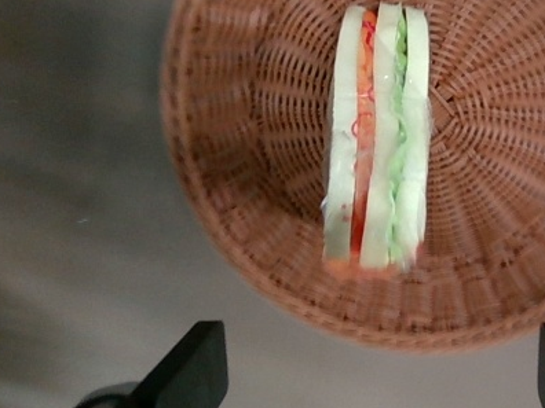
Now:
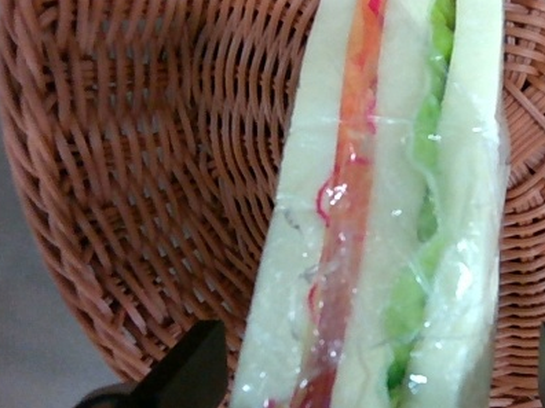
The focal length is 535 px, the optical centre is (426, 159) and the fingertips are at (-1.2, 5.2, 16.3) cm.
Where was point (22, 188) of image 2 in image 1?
[167, 124]
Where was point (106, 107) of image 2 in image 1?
[212, 84]
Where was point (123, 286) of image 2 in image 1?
[212, 182]
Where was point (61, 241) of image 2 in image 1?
[186, 153]
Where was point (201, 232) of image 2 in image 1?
[251, 159]
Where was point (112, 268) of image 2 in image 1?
[208, 172]
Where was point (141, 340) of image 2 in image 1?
[220, 213]
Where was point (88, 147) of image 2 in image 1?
[202, 106]
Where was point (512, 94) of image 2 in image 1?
[430, 89]
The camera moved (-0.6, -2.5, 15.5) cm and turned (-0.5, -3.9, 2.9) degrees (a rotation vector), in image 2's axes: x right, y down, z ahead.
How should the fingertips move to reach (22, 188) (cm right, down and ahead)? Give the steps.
Same point in image 1: (167, 124)
Lens distortion: small
Corrected for the turn = (167, 124) rotated by (0.5, 3.9, -2.9) degrees = (209, 132)
Shift in x = 209 - 22 = 187 px
Pixels from centre = 209 - 426 = -217 px
Depth = (focal length * move right - pixels from centre * move ahead) / shift = (535 * (-0.6) - (-217) * 15.5) / 187 = (-321 - (-3363.5)) / 187 = 3042.5 / 187 = 16.3 cm
Right of the camera = (x - centre x) * depth / focal length = (22 - 426) * 16.3 / 535 = -12.3 cm
Down from the camera = (y - centre y) * depth / focal length = (188 - 159) * 16.3 / 535 = 0.9 cm
From the fingertips = (right, down, depth) - fingertips = (-12.3, 0.9, 16.3) - (-1.2, 5.2, 16.3) = (-11.1, -4.3, 0.0) cm
Would closing now pinch that exact spot? no
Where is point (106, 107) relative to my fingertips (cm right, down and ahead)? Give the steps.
Same point in image 1: (212, 84)
Lens distortion: small
Corrected for the turn = (212, 84) rotated by (0.5, 3.9, -2.9) degrees = (249, 91)
Shift in x = 249 - 106 = 143 px
Pixels from centre = 249 - 426 = -177 px
Depth = (focal length * move right - pixels from centre * move ahead) / shift = (535 * (-0.6) - (-177) * 15.5) / 143 = (-321 - (-2743.5)) / 143 = 2422.5 / 143 = 16.9 cm
Right of the camera = (x - centre x) * depth / focal length = (106 - 426) * 16.9 / 535 = -10.1 cm
Down from the camera = (y - centre y) * depth / focal length = (107 - 159) * 16.9 / 535 = -1.6 cm
From the fingertips = (right, down, depth) - fingertips = (-10.1, -1.6, 16.9) - (-1.2, 5.2, 16.3) = (-8.9, -6.8, 0.6) cm
Would closing now pinch that exact spot? no
